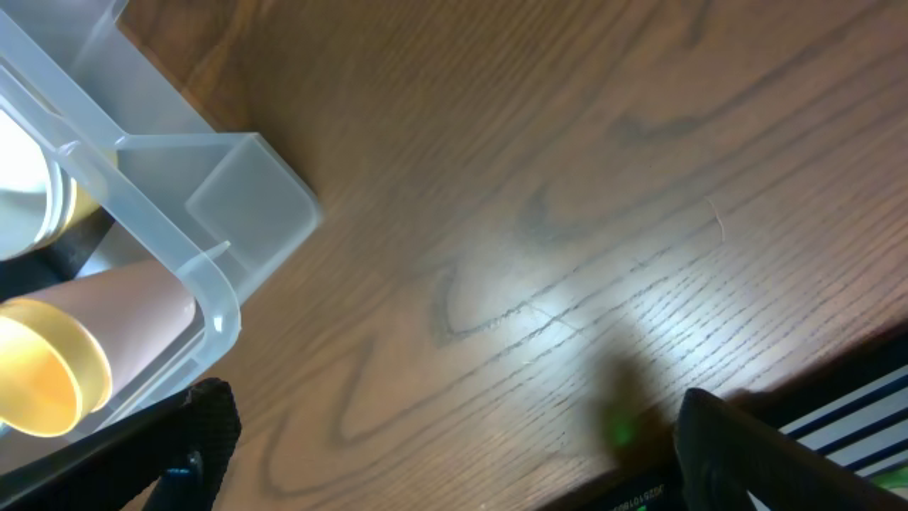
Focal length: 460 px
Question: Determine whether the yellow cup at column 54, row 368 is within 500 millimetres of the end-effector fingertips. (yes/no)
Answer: yes

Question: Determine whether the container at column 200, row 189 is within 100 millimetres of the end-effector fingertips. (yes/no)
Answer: no

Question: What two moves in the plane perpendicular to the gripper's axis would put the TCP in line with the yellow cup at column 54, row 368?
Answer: left 197 millimetres / down 75 millimetres

